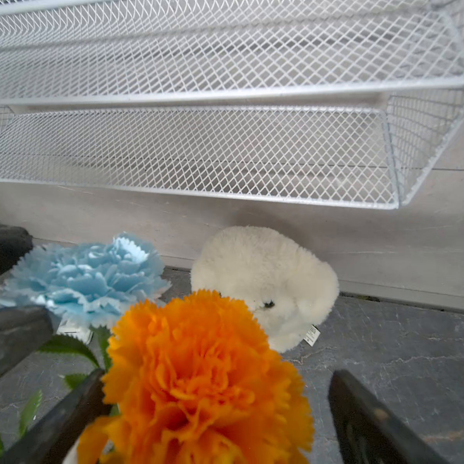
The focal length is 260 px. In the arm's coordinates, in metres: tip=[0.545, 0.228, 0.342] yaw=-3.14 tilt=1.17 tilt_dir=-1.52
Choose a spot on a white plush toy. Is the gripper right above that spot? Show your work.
White plush toy: at (251, 264)
Going straight down, the gripper lands at: (253, 443)
Offset right in the picture ≈ 0.012 m
Offset up in the picture ≈ 0.118 m
Picture right, in the arm's axes = (cos(yaw), sin(yaw)) = (cos(-3.14), sin(-3.14)) = (-1.000, -0.002)
Picture up, in the arm's axes = (-sin(yaw), cos(yaw)) = (0.002, -1.000)
Move = offset right × picture right + offset up × picture up = 0.012 × (-1.000, -0.002) + 0.118 × (0.002, -1.000) = (-0.012, -0.118) m
Goal = tip + move = (0.545, 0.228) + (-0.012, -0.118) = (0.533, 0.110) m
Length of the move = √((-0.012)² + (-0.118)²) = 0.119 m
Lined up (within 0.02 m)? 0.119 ≥ 0.02, so no
